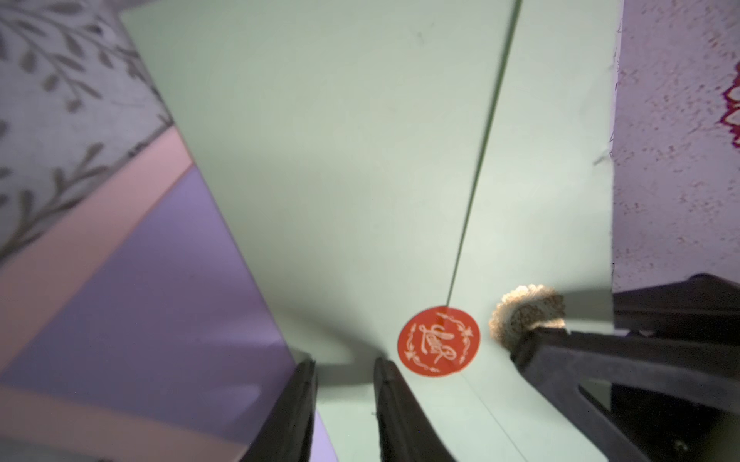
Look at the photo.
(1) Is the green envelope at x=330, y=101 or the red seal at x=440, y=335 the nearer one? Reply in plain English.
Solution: Weighing the green envelope at x=330, y=101 against the red seal at x=440, y=335 for camera distance, the nearer is the green envelope.
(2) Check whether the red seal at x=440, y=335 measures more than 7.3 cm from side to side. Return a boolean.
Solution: false
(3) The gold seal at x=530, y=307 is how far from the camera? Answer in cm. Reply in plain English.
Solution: From the lens, the gold seal at x=530, y=307 is about 9.3 cm away.
